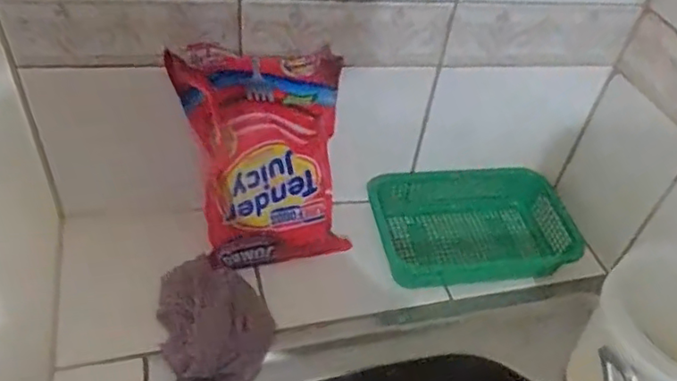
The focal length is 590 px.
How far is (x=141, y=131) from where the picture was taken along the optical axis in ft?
1.955

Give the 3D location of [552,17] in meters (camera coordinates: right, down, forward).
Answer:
(0.209, -0.169, 0.579)

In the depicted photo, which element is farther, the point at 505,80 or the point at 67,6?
the point at 505,80

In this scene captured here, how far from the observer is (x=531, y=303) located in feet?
2.140

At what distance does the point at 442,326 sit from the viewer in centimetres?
62.7

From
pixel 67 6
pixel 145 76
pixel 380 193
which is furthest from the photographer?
pixel 380 193

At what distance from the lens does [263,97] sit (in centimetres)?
57.7

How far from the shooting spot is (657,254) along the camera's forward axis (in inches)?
20.70

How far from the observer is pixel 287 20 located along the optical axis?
0.535 metres

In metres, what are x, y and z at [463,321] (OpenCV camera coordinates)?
(0.134, 0.140, 0.634)

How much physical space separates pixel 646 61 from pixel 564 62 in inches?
3.03

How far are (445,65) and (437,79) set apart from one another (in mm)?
18

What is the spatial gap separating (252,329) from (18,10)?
0.345m

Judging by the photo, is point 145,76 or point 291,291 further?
point 291,291

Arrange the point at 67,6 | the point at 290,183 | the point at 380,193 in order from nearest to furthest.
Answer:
the point at 67,6, the point at 290,183, the point at 380,193

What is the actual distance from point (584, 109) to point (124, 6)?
0.494 metres

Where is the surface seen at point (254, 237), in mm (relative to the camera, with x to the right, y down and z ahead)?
(-88, 49, 622)

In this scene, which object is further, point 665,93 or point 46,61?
point 665,93

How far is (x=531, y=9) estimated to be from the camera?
56.6cm

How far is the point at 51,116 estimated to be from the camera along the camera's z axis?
1.924 ft

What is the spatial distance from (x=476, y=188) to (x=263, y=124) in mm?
280

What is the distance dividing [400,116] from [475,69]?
9.2cm

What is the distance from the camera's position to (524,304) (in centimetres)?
65.0
